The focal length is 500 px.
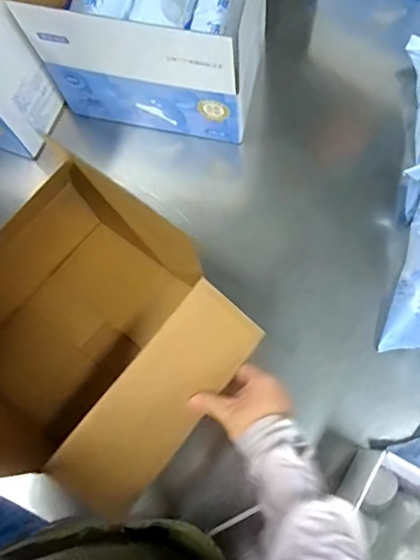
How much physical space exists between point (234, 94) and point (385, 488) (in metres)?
0.48

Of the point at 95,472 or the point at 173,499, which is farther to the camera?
the point at 173,499

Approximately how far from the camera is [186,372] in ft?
1.72

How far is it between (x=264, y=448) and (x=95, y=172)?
0.31m

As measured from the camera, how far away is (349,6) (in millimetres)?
831

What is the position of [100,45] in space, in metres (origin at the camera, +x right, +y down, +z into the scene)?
(-0.123, -0.271, 0.589)

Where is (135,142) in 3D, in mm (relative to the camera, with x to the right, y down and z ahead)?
(-113, -215, 794)

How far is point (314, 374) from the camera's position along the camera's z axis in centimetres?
62.6

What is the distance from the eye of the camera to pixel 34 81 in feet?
2.28

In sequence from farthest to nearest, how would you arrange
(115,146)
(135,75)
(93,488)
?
(115,146) → (135,75) → (93,488)

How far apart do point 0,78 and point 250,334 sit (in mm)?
436

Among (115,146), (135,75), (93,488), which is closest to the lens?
(93,488)

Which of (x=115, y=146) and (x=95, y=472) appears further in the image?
(x=115, y=146)

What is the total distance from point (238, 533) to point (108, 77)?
595mm

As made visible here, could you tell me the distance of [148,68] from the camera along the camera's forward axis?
1.991 feet

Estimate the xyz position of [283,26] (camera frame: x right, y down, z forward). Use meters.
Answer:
(0.159, -0.531, 1.035)

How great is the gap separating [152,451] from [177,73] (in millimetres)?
431

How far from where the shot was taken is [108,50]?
596 mm

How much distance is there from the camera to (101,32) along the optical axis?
567 millimetres

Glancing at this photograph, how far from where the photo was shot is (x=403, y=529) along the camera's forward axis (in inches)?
19.60

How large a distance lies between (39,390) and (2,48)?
419 millimetres

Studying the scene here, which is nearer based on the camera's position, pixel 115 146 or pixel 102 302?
pixel 102 302

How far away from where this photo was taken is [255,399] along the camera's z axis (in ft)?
1.60
